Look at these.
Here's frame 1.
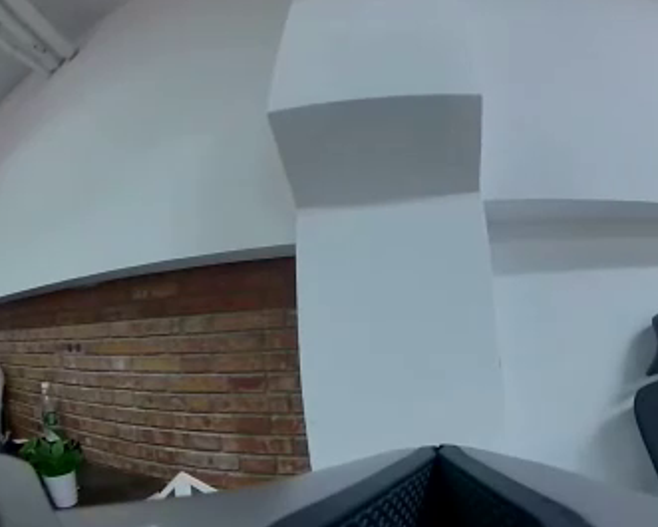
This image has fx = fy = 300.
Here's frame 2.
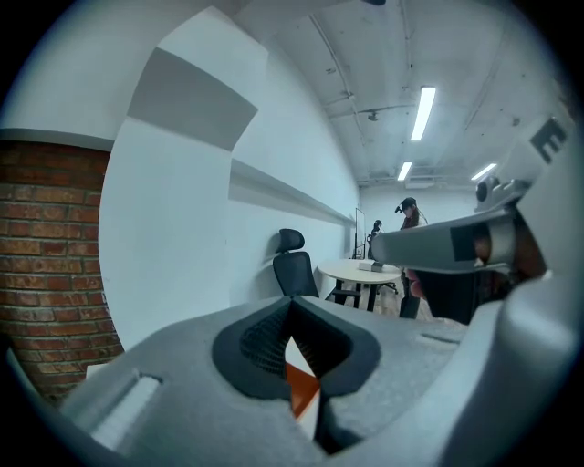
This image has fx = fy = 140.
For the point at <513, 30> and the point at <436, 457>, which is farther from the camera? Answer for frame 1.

The point at <513, 30> is the more distant one.

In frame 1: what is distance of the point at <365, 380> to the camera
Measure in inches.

22.5 in, roughly.

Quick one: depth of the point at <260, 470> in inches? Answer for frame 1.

That's 31.2 in.

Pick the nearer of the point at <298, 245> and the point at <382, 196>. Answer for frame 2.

The point at <298, 245>, I think.

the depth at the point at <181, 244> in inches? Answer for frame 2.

14.3 in from the camera.

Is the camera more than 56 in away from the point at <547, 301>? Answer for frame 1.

no

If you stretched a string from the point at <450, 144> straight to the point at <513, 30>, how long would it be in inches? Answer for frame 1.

Best guess: 23.1 in.

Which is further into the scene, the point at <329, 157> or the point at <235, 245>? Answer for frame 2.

I think the point at <329, 157>.

